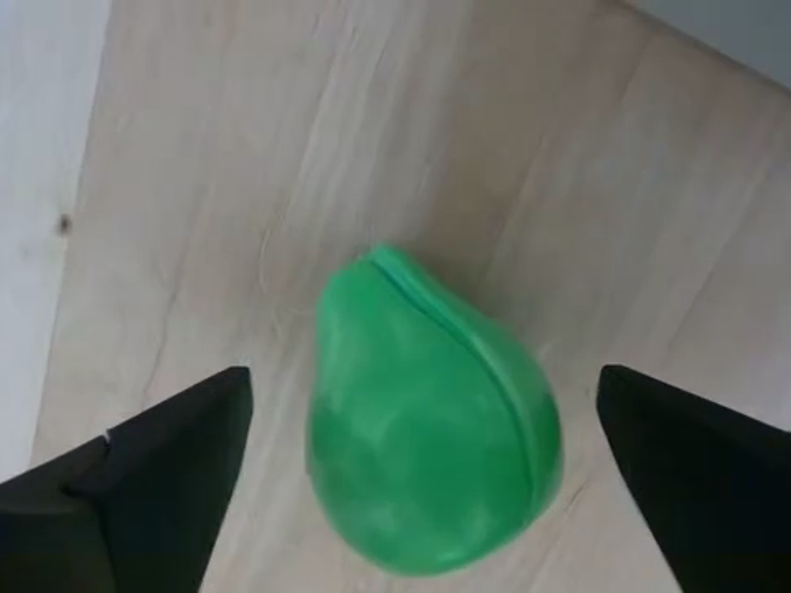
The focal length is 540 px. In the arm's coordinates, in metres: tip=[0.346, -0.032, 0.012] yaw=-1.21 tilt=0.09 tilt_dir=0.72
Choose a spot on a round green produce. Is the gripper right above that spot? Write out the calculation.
Round green produce: pixel (437, 437)
Spot straight below the gripper: (430, 394)
Offset right in the image ≈ 0.000 m
Offset up in the image ≈ 0.002 m
Image right, in the arm's axes = (cos(yaw), sin(yaw)) = (cos(-1.21), sin(-1.21)) = (0.353, -0.936)
Image up, in the arm's axes = (-sin(yaw), cos(yaw)) = (0.936, 0.353)
Move = offset right · image right + offset up · image up = 0.000 · (0.353, -0.936) + 0.002 · (0.936, 0.353) = (0.002, 0.001) m
New position = tip + move = (0.346, -0.032) + (0.002, 0.001) = (0.348, -0.031) m
Length of the move = √(0.002² + 0.001²) = 0.002 m
Lined up (within 0.02 m)? 0.002 < 0.02, so yes
